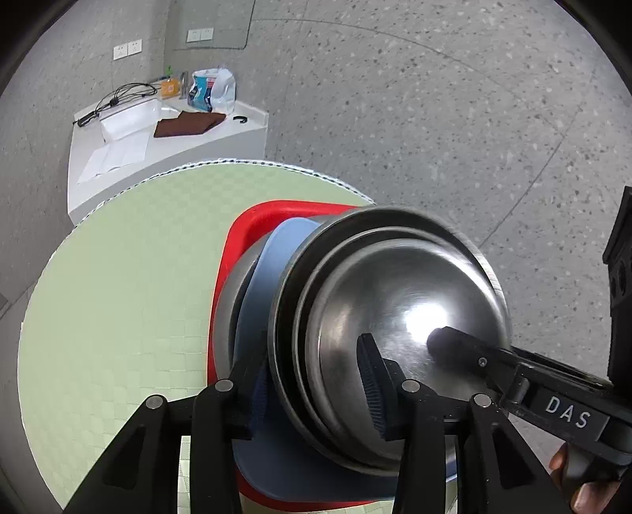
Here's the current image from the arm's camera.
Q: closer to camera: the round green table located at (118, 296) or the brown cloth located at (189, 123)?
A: The round green table.
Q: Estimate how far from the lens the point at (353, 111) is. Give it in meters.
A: Roughly 0.38 m.
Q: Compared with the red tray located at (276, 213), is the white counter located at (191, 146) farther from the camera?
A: Yes.
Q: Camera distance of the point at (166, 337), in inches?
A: Roughly 8 in.
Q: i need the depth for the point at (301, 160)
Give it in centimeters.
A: Roughly 55 cm.
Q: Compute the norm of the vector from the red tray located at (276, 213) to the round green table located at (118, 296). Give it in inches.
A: Roughly 8 in.
